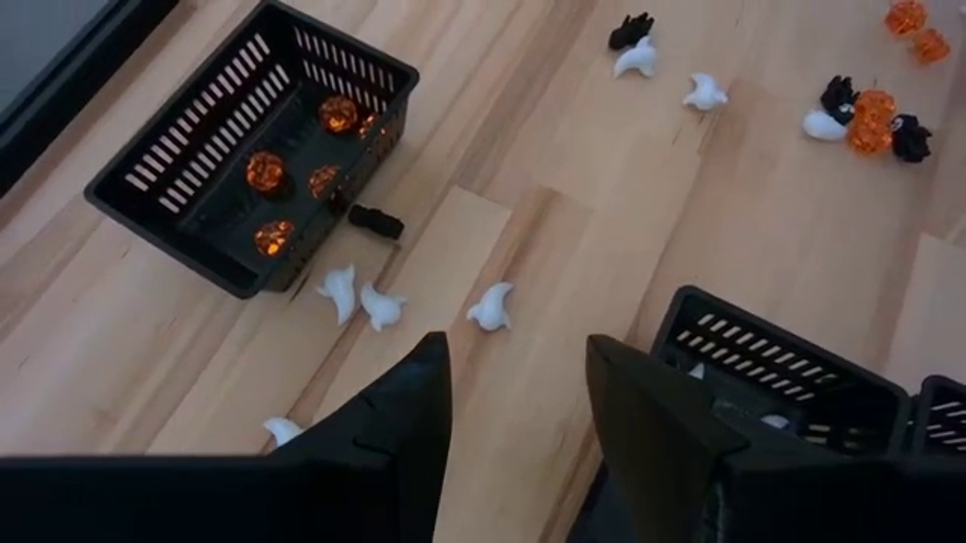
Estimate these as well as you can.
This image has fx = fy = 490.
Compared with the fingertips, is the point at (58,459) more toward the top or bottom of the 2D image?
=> bottom
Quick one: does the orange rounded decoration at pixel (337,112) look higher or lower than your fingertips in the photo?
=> higher
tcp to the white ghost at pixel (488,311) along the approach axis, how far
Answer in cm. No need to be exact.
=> 16 cm
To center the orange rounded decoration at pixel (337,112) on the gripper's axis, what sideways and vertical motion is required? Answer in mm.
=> 107 mm to the left, 47 mm up
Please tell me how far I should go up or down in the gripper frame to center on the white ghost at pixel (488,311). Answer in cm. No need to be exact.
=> 6 cm down
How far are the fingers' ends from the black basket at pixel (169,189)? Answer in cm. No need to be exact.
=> 27 cm
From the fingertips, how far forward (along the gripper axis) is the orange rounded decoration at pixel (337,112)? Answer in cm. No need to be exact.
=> 23 cm
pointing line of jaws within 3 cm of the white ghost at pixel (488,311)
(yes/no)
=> no
